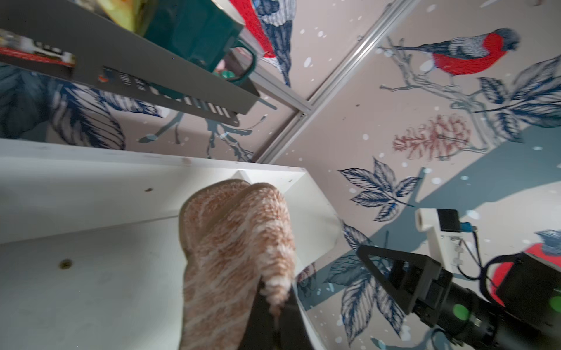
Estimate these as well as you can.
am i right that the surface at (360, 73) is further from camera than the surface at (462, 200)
Yes
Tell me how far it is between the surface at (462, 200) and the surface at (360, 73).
16.7 inches
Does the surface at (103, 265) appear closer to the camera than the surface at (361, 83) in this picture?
Yes
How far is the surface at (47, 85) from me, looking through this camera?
11.6 inches
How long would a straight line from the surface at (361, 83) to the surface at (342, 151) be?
8.0 inches
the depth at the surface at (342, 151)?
25.3 inches
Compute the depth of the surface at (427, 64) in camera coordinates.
20.6 inches
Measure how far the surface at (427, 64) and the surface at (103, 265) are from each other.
29.1 inches
